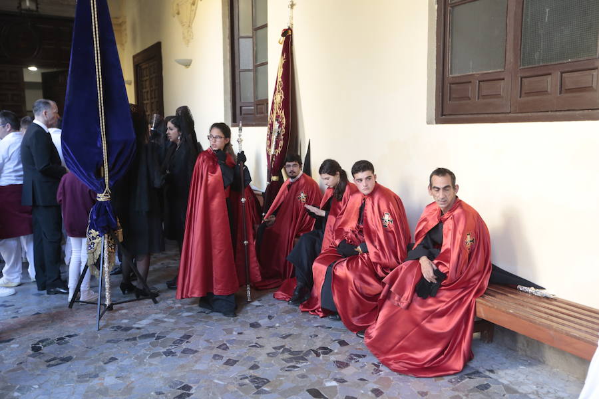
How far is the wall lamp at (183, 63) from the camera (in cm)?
839.8
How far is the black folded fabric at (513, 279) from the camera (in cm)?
340.4
